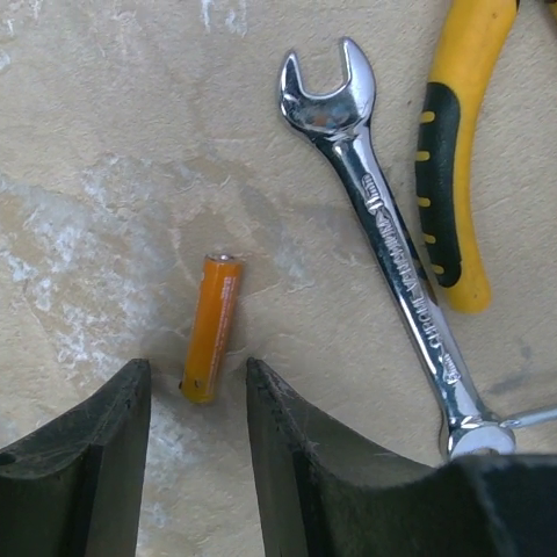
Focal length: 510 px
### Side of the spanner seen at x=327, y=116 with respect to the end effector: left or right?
Right, as far as I can tell.

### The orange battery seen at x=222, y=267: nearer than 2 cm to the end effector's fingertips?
nope

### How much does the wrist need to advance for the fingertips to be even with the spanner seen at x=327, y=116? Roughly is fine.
Around 3 cm to go.

